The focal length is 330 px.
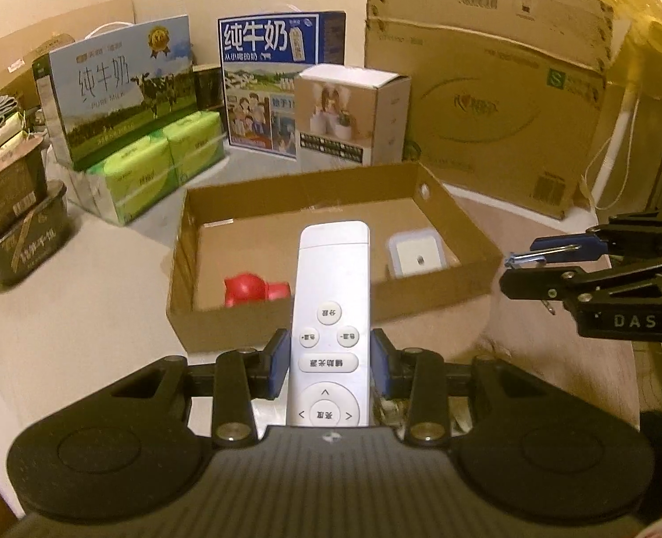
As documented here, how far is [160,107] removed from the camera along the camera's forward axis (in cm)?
46.9

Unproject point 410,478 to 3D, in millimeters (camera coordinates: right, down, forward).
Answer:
(14, 37, 49)

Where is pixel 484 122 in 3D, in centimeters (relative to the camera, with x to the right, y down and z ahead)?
(24.1, -22.7, 44.3)

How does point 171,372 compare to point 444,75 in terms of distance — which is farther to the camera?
point 444,75

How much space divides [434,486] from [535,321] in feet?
1.181

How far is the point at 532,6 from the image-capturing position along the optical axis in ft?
0.957

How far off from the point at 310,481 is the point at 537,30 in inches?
21.48

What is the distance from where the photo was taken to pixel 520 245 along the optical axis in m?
0.427

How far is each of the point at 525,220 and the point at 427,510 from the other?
0.541 metres

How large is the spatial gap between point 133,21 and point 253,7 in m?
0.806

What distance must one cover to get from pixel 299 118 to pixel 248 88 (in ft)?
0.574

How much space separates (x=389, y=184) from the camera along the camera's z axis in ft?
1.534

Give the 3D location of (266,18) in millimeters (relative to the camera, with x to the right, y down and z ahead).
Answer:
(-107, -413, 427)

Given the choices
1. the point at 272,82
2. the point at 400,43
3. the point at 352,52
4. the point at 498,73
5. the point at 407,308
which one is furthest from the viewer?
the point at 352,52

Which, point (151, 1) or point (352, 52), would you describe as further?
point (151, 1)

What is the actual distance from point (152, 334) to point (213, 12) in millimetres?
1399

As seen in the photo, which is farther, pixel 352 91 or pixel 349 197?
pixel 349 197

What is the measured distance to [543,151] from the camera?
0.423 metres

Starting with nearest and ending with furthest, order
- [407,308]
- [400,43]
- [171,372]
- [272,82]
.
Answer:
[171,372], [407,308], [400,43], [272,82]

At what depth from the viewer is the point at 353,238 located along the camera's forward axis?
0.167 metres

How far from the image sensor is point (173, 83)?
0.470 metres

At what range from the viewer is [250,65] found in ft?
1.640

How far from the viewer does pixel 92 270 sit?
368 mm
